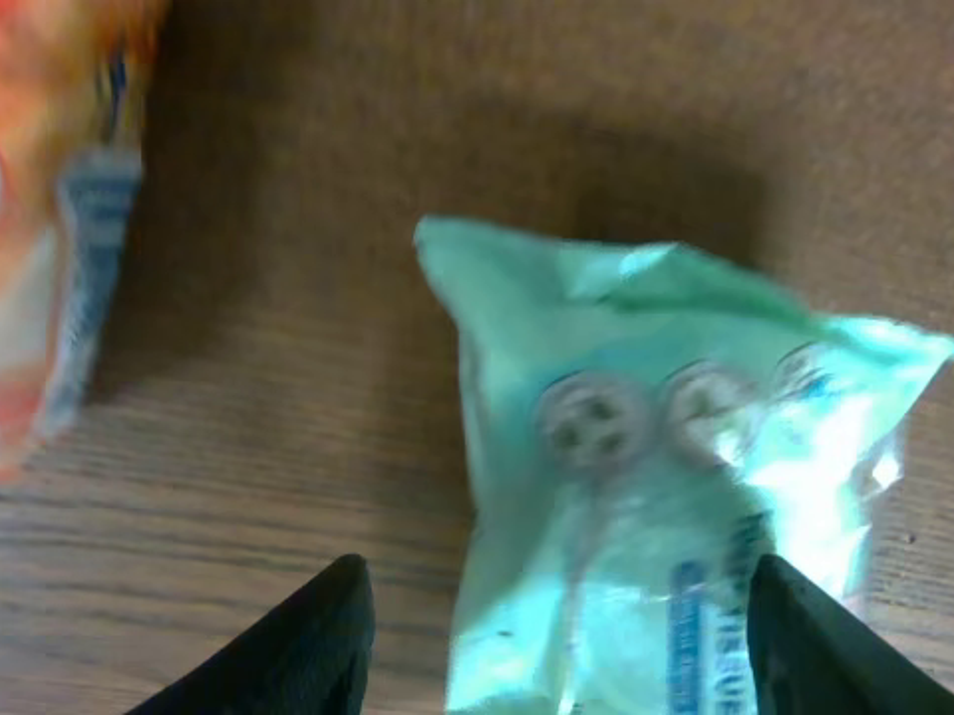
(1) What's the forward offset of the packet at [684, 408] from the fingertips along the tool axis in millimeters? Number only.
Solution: 9
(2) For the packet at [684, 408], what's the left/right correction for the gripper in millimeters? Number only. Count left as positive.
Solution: -20
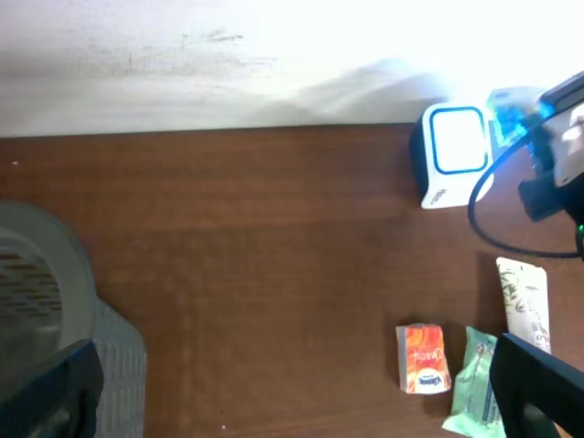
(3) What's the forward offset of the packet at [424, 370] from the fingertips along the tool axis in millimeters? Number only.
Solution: 264
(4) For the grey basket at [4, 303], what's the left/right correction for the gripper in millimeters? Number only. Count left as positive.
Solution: 292
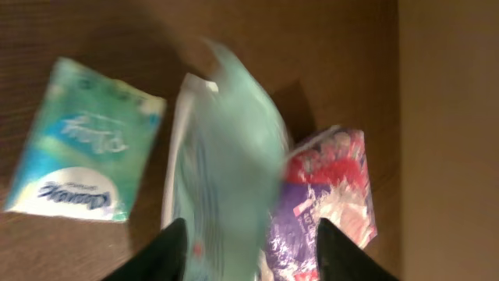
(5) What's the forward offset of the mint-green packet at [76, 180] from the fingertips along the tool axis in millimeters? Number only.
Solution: 35
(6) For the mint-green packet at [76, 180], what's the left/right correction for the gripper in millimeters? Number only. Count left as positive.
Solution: 87
